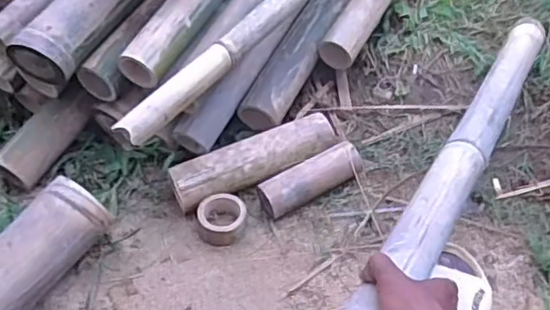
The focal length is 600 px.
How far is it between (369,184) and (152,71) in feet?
1.110

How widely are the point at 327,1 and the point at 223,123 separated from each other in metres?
0.260

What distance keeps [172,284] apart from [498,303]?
418mm

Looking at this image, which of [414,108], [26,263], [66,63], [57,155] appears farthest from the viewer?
[414,108]

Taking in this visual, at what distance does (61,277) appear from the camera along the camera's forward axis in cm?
74.1

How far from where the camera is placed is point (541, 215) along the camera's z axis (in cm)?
79.9

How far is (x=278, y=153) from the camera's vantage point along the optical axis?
2.718ft

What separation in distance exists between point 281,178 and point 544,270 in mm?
368

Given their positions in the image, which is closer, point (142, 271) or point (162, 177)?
point (142, 271)

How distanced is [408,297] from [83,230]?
16.62 inches

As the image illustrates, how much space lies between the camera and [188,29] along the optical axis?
0.816 m

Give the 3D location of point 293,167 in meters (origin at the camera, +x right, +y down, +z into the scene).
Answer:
(0.027, 0.018, 0.833)

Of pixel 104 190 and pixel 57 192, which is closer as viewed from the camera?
pixel 57 192

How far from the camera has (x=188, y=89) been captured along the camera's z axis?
745 mm

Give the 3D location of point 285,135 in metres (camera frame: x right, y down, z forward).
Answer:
(0.015, -0.027, 0.837)

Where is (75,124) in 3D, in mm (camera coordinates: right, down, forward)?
(-280, -42, 860)

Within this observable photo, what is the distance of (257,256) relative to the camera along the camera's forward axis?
0.788 metres

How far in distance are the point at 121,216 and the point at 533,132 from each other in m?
0.621

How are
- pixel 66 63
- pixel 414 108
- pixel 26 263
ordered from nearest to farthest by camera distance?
1. pixel 26 263
2. pixel 66 63
3. pixel 414 108

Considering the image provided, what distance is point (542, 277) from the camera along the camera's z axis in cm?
75.6

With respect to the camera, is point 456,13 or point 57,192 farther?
point 456,13

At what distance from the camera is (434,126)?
915 mm

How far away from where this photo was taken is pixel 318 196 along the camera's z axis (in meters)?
0.817
